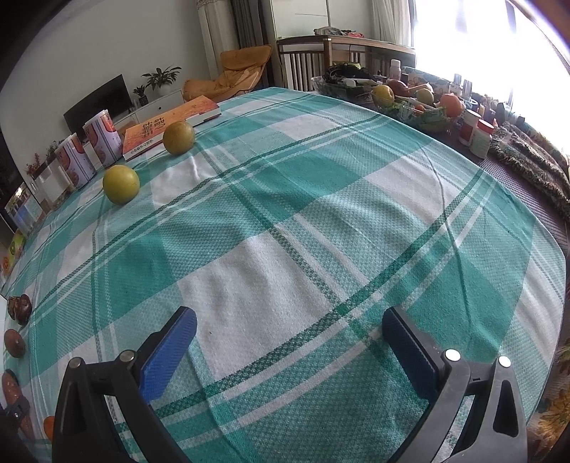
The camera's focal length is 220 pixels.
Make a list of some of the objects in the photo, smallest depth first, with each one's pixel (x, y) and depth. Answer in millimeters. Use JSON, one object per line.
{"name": "yellow-green round fruit", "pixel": [121, 183], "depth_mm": 192}
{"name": "yellow-green round fruit", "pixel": [179, 137], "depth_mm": 245}
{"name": "orange book", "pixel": [139, 138], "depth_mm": 312}
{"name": "fruit basket", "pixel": [434, 120], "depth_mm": 341}
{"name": "yellow-green round fruit", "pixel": [424, 96], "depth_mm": 386}
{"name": "yellow-green round fruit", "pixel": [383, 95], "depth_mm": 423}
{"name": "fruit basket", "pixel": [360, 95], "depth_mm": 491}
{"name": "tan leather armchair", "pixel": [244, 68], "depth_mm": 1538}
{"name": "green potted plant", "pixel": [139, 90], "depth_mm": 1597}
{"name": "green potted plant", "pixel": [164, 79], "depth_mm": 1651}

